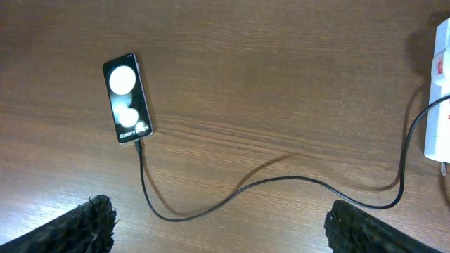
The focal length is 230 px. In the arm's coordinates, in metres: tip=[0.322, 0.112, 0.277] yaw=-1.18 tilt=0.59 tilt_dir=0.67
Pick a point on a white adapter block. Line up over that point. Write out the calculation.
White adapter block: pixel (436, 152)
Going straight down, the gripper lands at: (255, 170)
Offset right in the picture ≈ 0.249 m
Offset up in the picture ≈ 0.029 m
Picture right, in the arm's axes = (cos(yaw), sin(yaw)) = (cos(-1.18), sin(-1.18)) = (0.381, -0.925)
Picture up, in the arm's axes = (-sin(yaw), cos(yaw)) = (0.925, 0.381)
Move = offset right × picture right + offset up × picture up = 0.249 × (0.381, -0.925) + 0.029 × (0.925, 0.381) = (0.122, -0.219) m
Target = tip + move = (0.322, 0.112) + (0.122, -0.219) = (0.444, -0.107) m
Length of the move = √(0.122² + (-0.219)²) = 0.251 m
Lined up to begin with (within 0.02 m)? 0.251 ≥ 0.02, so no
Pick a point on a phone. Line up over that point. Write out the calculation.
Phone: pixel (121, 69)
Going straight down, the gripper lands at: (255, 170)
Offset right in the picture ≈ -0.252 m
Offset up in the picture ≈ 0.188 m
Picture right, in the arm's axes = (cos(yaw), sin(yaw)) = (cos(-1.18), sin(-1.18)) = (0.381, -0.925)
Picture up, in the arm's axes = (-sin(yaw), cos(yaw)) = (0.925, 0.381)
Move = offset right × picture right + offset up × picture up = -0.252 × (0.381, -0.925) + 0.188 × (0.925, 0.381) = (0.078, 0.305) m
Target = tip + move = (0.322, 0.112) + (0.078, 0.305) = (0.400, 0.417) m
Length of the move = √(0.078² + 0.305²) = 0.315 m
Lined up to begin with (within 0.02 m)? 0.315 ≥ 0.02, so no
